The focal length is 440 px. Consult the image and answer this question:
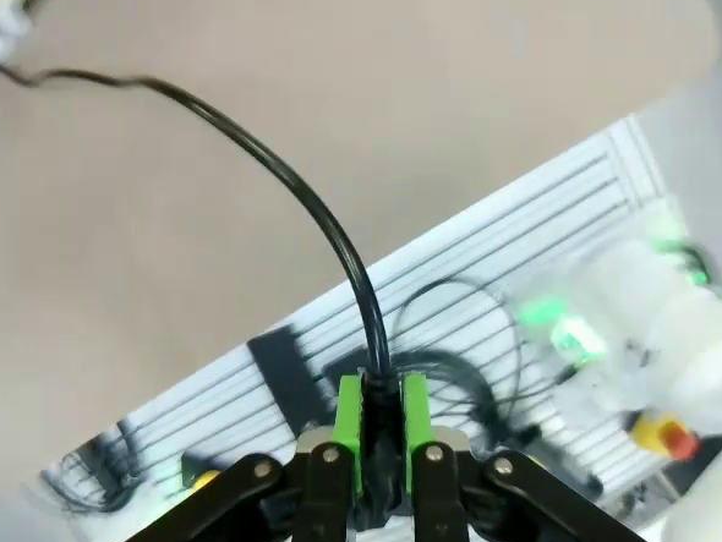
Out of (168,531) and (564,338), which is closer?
(168,531)

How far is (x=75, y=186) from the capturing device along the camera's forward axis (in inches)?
13.35

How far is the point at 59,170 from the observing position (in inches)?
13.25

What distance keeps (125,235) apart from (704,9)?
1.853ft

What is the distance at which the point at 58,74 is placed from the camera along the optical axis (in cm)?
31.5

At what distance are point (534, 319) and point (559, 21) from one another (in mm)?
329

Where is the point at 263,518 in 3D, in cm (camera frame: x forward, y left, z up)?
(9.6, 2.4, -6.0)

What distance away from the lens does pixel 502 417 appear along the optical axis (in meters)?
0.525

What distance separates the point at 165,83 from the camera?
1.036ft

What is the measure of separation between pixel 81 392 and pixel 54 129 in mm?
263

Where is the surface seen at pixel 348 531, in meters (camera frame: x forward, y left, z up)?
(0.081, 0.003, -0.054)

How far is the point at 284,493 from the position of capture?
0.096 metres

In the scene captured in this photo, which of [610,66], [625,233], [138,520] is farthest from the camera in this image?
[138,520]

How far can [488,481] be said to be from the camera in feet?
0.304

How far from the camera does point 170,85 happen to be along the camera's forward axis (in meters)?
0.316

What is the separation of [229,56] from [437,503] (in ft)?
1.096

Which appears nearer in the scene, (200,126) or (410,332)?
(200,126)

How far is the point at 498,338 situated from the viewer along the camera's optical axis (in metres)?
0.506

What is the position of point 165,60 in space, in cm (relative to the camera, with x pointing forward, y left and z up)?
(31.1, 16.0, 17.2)

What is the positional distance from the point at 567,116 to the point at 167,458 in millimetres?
648

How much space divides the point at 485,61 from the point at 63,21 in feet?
1.253

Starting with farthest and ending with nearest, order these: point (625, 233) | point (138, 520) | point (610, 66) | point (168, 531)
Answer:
point (138, 520) > point (625, 233) > point (610, 66) > point (168, 531)
